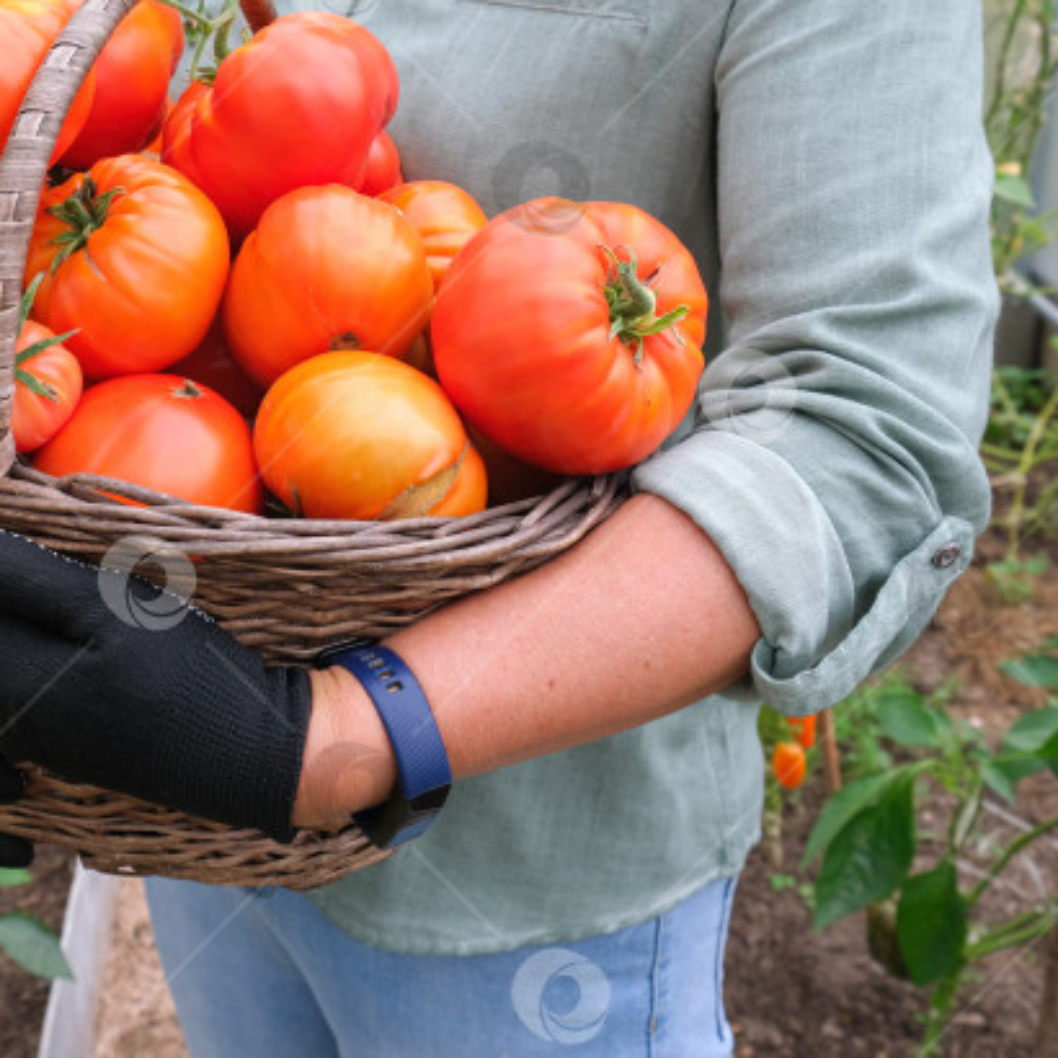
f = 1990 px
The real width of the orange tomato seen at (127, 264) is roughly 8.2 centimetres.
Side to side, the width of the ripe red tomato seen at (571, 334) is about 10.0 centimetres.
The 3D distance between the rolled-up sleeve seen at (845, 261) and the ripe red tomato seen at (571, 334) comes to 11.5 centimetres.
